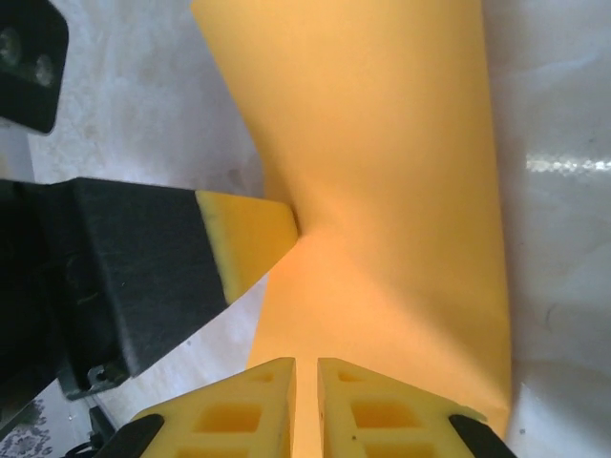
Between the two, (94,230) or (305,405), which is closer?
(94,230)

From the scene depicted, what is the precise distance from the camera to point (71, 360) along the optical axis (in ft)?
0.32

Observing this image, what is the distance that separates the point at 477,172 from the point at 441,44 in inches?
1.24

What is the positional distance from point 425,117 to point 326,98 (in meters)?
0.04

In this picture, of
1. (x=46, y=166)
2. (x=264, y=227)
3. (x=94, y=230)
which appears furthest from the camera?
(x=46, y=166)

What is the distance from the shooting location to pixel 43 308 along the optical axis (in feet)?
0.31

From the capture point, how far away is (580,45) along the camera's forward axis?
72 millimetres

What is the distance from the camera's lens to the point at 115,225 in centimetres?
9.6

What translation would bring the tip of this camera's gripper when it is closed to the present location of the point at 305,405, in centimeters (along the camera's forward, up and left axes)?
(6.7, -3.9, 0.1)

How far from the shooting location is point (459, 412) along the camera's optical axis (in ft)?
0.21

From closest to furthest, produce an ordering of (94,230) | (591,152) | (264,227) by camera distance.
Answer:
1. (591,152)
2. (94,230)
3. (264,227)

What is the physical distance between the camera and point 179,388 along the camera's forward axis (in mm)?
248

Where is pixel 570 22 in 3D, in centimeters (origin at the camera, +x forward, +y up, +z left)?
(7.3, 4.1, -5.2)

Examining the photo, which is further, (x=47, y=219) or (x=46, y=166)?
(x=46, y=166)

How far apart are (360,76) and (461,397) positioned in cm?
9.3

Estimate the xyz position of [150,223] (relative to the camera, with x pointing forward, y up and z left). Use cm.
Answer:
(10.0, 0.3, 4.2)

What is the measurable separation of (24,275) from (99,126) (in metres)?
0.22

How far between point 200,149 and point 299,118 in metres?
0.07

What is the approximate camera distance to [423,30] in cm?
9.1

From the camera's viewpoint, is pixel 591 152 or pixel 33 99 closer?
pixel 591 152

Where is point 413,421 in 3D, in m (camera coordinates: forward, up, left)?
(0.064, -0.032, -0.019)

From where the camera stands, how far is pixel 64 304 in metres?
0.10

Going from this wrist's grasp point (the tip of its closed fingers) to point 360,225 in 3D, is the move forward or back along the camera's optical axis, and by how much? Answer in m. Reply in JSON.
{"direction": "forward", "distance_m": 0.023}

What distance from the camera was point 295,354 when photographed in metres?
0.16

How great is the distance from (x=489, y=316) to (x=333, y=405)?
48 millimetres

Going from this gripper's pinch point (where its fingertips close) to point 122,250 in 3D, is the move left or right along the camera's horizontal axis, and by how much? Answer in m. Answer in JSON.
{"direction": "left", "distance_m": 0.048}

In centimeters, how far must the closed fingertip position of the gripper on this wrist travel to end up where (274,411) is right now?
2.9
